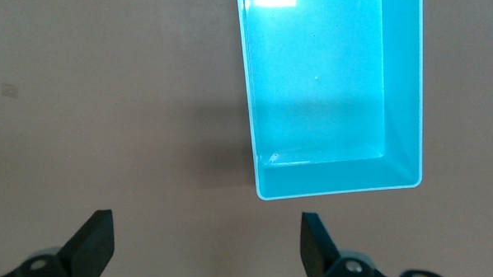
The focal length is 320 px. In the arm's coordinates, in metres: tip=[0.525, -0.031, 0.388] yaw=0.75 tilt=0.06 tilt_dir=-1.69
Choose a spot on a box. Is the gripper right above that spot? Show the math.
Box: pixel (402, 70)
Spot straight below the gripper: (233, 104)
Error right in the picture: about 0.255 m
Error up in the picture: about 0.058 m
Picture right, in the arm's axes = (cos(yaw), sin(yaw)) = (cos(0.75), sin(0.75)) = (0.732, 0.682)
Picture up, in the arm's axes = (-sin(yaw), cos(yaw)) = (-0.682, 0.732)
Move = error right * picture right + error up * picture up = 0.255 * (0.732, 0.682) + 0.058 * (-0.682, 0.732) = (0.147, 0.216) m
Target = tip + move = (0.525, -0.031) + (0.147, 0.216) = (0.672, 0.185) m
Distance to move = sqrt(0.147^2 + 0.216^2) = 0.261 m
Lined up (within 0.02 m)? 0.261 >= 0.02, so no
